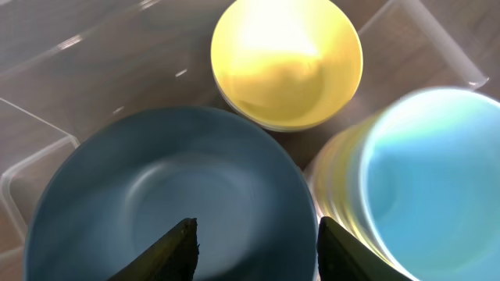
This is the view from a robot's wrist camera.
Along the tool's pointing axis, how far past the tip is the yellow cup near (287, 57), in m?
0.172 metres

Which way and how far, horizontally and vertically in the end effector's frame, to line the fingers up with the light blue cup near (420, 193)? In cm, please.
10.2 centimetres right, 2.3 centimetres down

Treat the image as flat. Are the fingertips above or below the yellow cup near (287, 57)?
below

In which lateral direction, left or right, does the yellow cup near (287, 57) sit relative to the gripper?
right

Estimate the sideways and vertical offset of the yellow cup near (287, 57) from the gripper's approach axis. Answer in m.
0.033 metres right, 0.039 metres up

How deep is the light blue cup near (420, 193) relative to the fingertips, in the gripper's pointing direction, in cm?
5.1 centimetres

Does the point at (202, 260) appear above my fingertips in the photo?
no

